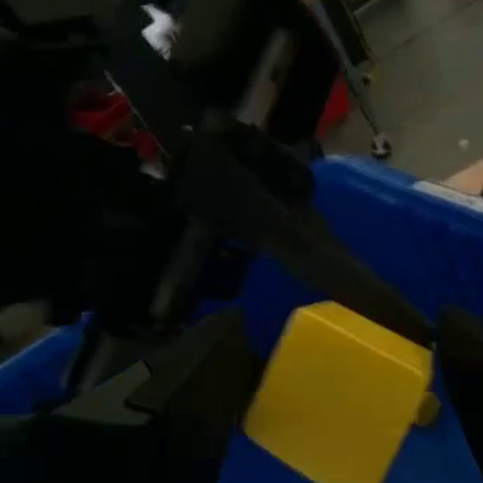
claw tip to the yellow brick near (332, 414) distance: 2 centimeters
